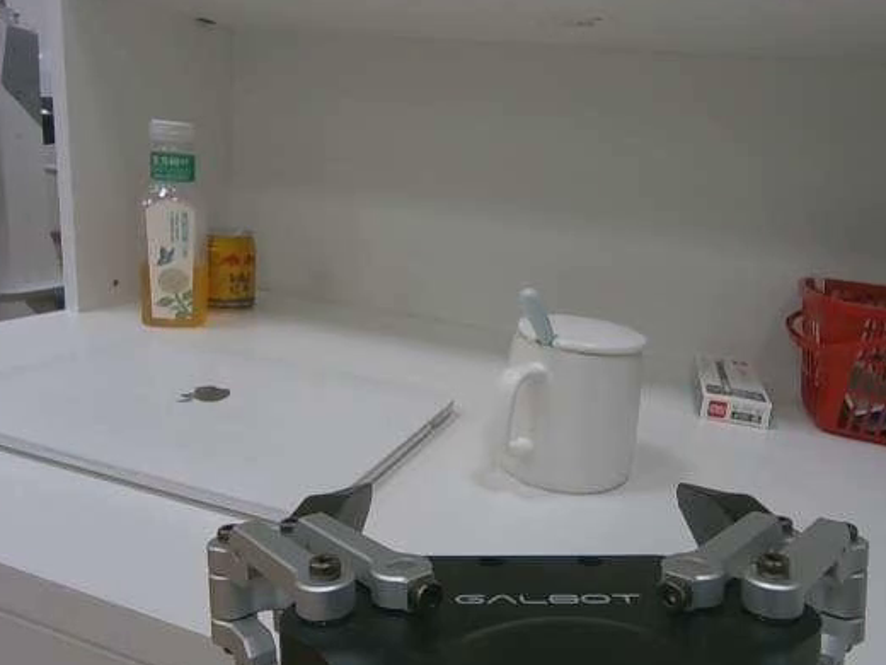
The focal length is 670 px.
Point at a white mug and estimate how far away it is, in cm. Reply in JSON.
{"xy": [563, 427], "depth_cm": 40.5}
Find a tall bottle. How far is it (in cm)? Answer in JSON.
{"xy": [172, 219], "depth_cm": 65.5}
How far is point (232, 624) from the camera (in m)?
0.167
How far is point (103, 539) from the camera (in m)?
0.317
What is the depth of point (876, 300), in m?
0.671
